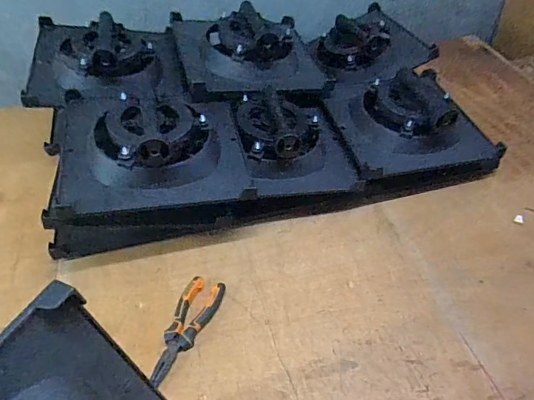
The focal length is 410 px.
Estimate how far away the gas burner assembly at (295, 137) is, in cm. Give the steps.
Opposite edges: (232, 106), (359, 187)
Actual span ≈ 28.8 cm
Span in the image = sqrt((359 - 232)^2 + (187 - 106)^2) = 151 px
Distance from the camera = focal length * actual span / span in the image = 410 * 28.8 / 151 = 78.2 cm
